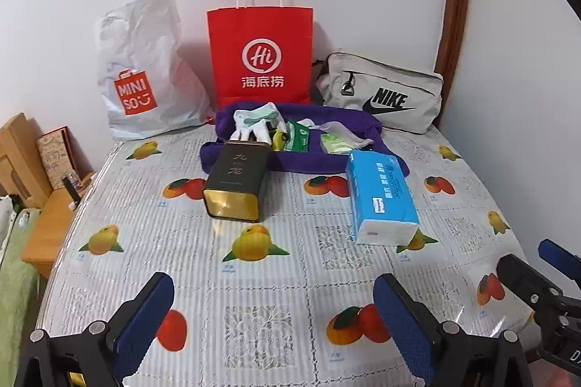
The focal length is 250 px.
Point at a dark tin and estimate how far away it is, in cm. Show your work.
Position in the image: (238, 179)
Edges: (208, 175), (262, 184)
Apparent span = √((262 - 208)² + (184 - 175)²) = 55 px
True span ≈ 7.8 cm
Depth = focal length × true span / apparent span = 250 × 7.8 / 55 = 35.5 cm
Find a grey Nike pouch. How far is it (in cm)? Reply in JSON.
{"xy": [382, 91], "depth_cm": 51.8}
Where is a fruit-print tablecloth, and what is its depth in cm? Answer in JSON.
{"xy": [278, 259], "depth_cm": 32.1}
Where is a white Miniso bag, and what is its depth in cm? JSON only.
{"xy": [144, 75], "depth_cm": 39.0}
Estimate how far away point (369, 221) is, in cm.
30.3
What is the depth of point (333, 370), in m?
0.221
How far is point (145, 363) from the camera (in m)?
0.216
